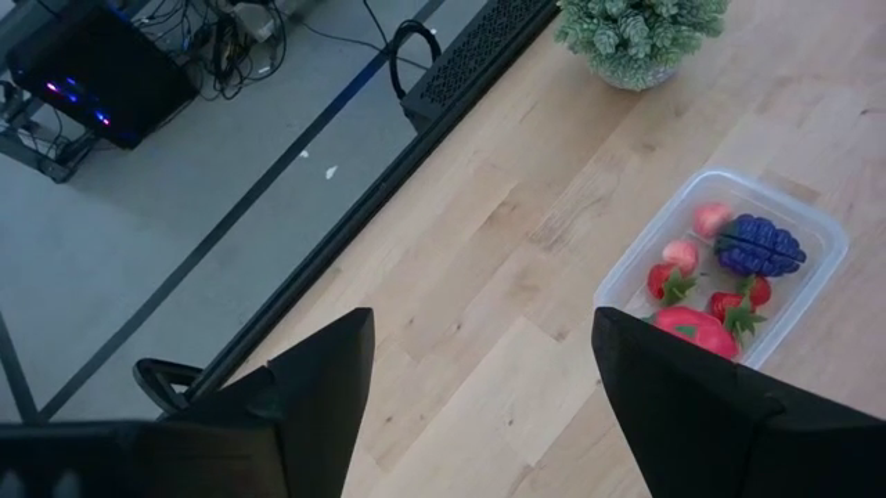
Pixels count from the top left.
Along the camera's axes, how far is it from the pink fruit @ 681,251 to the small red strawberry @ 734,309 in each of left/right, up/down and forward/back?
right: 22 millimetres; down: 46 millimetres; back: 37 millimetres
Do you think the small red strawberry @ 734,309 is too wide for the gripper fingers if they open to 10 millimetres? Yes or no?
yes
